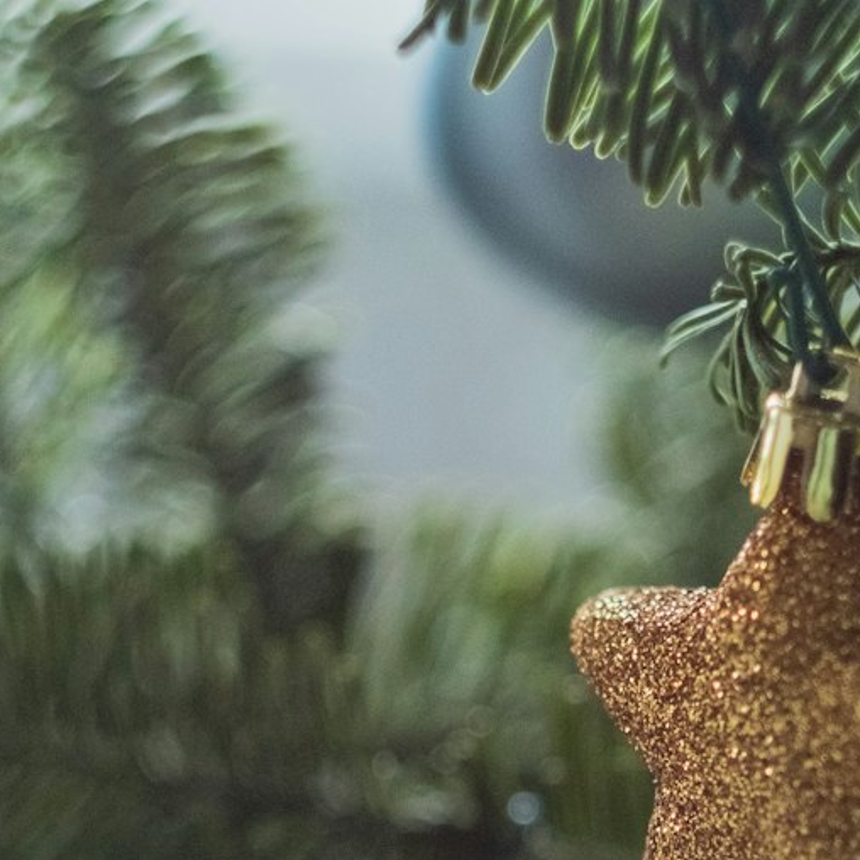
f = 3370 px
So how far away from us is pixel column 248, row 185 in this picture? 17.4 in
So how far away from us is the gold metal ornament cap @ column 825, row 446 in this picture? 11.8 in
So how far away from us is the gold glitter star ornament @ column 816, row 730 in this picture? 12.1 in
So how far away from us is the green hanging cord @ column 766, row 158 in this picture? 11.2 in
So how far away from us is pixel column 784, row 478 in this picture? 11.9 in
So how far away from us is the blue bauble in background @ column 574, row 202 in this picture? 16.6 in
